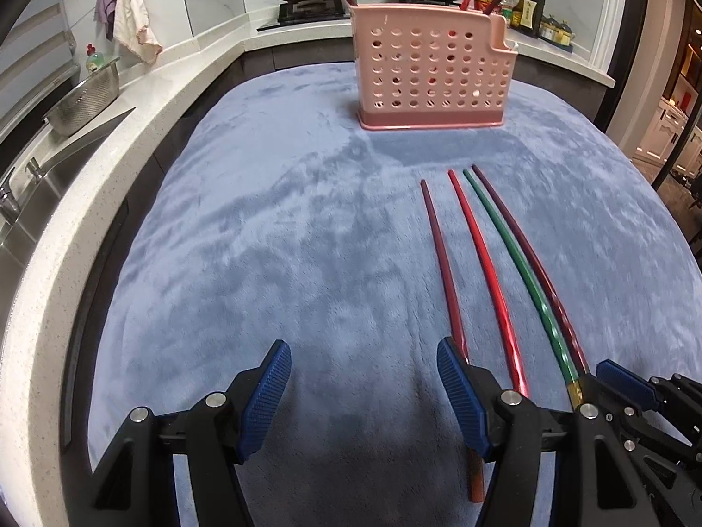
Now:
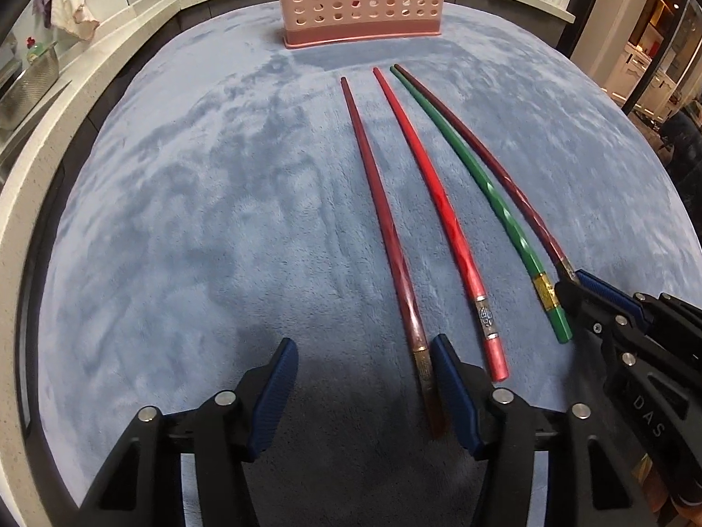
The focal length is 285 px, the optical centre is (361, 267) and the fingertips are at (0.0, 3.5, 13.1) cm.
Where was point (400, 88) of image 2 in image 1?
[473, 196]
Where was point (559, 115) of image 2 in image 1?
[604, 218]
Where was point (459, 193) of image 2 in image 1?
[518, 311]
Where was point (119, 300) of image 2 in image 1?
[206, 372]
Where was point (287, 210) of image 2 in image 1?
[379, 319]
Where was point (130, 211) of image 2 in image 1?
[219, 288]
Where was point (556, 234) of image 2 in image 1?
[589, 343]
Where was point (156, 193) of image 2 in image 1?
[248, 277]
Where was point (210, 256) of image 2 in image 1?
[307, 352]
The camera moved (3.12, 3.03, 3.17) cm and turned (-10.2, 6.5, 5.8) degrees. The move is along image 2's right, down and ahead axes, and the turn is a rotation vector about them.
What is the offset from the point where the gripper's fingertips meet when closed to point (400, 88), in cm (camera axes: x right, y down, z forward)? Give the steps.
In image 1: (473, 196)
Lens distortion: too large to triangulate
Estimated depth: about 19.0 cm
Right of the camera: about 3.1 cm
Down from the camera: about -14.0 cm
From the fingertips = (right, down, depth) - fingertips = (3.1, -14.0, 19.0) - (0.0, 3.5, 13.1) = (3.1, -17.5, 5.9) cm
Between the fingers? no
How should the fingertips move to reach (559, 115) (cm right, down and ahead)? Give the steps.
In image 1: (604, 218)
Lens distortion: too large to triangulate
Estimated depth: about 19.2 cm
Right of the camera: about 18.6 cm
Down from the camera: about -14.4 cm
From the fingertips = (right, down, depth) - fingertips = (18.6, -14.4, 19.2) - (0.0, 3.5, 13.1) = (18.6, -17.9, 6.1) cm
Between the fingers? no
